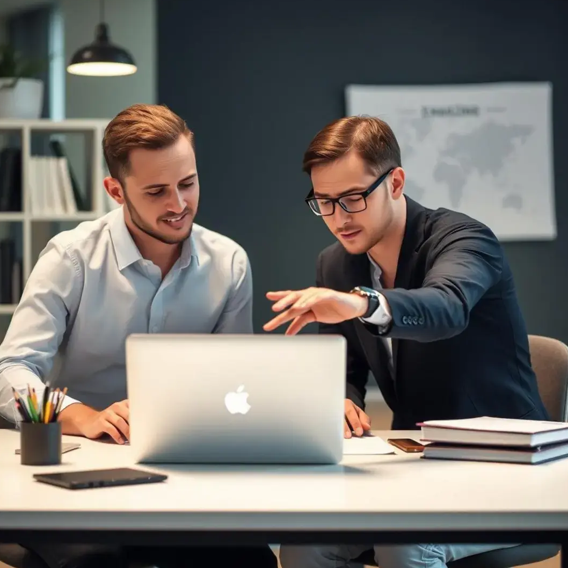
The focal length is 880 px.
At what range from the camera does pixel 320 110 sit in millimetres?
4030

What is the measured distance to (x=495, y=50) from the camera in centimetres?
405

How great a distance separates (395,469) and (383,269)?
860mm

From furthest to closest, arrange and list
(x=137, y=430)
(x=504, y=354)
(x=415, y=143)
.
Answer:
(x=415, y=143), (x=504, y=354), (x=137, y=430)

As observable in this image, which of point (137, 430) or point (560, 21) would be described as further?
point (560, 21)

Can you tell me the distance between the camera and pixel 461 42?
13.3 ft

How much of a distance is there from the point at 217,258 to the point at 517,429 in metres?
1.10

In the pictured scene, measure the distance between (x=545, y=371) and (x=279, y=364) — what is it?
113 centimetres

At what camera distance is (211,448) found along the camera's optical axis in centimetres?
157

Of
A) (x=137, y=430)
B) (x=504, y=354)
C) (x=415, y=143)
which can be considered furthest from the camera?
(x=415, y=143)

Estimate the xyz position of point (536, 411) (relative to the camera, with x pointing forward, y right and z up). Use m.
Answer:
(2.16, 0.62, -0.31)

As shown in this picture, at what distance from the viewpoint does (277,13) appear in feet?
13.2

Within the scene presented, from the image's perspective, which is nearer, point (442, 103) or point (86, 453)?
point (86, 453)

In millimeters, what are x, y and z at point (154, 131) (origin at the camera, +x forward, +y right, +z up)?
(2281, -334, 392)

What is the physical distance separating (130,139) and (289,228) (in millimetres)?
1793

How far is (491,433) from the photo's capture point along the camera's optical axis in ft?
5.47

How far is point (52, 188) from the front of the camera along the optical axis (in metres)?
4.13

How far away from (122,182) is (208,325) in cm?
46

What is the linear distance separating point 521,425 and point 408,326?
1.00 ft

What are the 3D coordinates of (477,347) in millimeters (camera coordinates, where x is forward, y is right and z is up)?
(2171, 475, -155)

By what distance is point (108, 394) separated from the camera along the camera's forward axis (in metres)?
2.40

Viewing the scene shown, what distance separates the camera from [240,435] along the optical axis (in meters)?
1.55

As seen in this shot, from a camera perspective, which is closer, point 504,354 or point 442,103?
point 504,354
